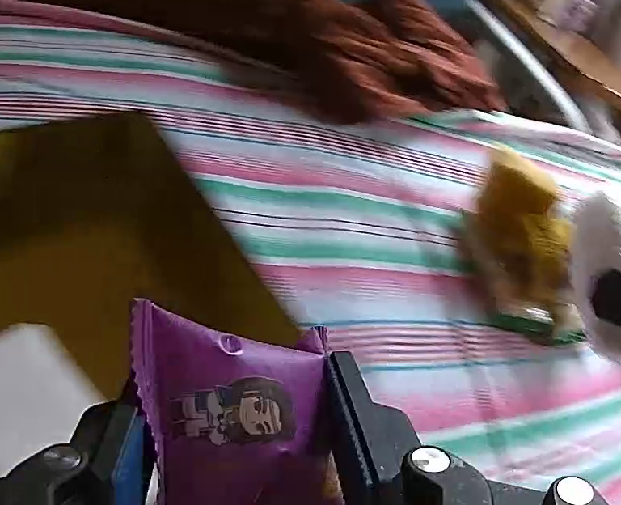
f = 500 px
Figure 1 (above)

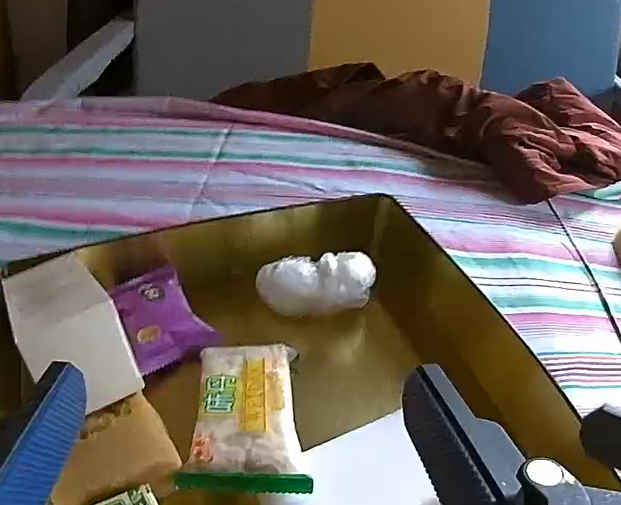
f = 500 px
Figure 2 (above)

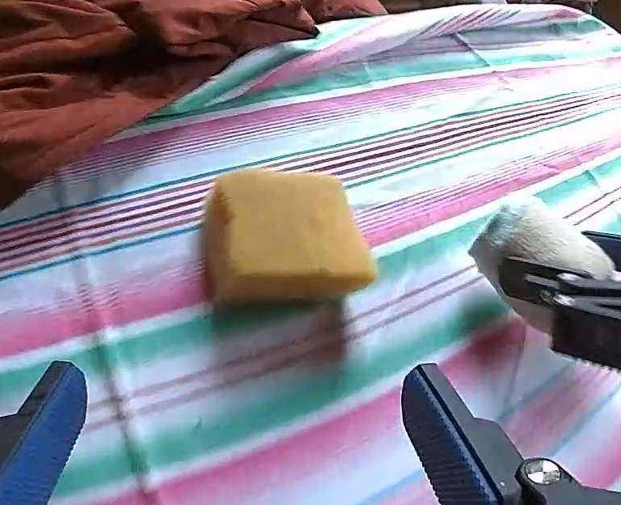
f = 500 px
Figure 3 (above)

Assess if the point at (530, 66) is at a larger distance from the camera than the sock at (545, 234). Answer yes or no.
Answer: yes
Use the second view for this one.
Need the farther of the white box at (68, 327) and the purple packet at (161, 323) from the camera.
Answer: the purple packet
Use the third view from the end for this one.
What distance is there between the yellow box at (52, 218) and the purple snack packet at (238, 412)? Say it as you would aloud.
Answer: twenty centimetres
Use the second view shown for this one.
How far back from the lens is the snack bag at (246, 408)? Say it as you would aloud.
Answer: twenty-three centimetres
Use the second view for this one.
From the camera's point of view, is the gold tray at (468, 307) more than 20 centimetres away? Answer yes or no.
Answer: yes
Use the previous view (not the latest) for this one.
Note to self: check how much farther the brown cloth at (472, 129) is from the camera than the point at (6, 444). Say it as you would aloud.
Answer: forty-two centimetres
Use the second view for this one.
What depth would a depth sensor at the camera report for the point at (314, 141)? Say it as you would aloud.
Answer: fifty-two centimetres
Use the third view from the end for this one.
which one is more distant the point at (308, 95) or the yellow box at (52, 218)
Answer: the point at (308, 95)
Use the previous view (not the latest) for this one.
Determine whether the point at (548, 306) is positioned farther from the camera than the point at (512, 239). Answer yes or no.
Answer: no
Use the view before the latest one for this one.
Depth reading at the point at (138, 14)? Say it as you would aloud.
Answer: ninety-two centimetres
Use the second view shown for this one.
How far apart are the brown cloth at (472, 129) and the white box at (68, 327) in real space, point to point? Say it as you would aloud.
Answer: forty-three centimetres
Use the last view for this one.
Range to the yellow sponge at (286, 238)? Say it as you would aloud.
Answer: twenty-one centimetres
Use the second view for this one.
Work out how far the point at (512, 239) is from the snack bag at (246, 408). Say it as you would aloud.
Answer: thirty centimetres
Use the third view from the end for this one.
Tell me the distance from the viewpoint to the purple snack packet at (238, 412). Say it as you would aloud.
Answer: ten centimetres
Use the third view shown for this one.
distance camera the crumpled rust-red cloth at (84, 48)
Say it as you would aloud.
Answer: twenty-four centimetres
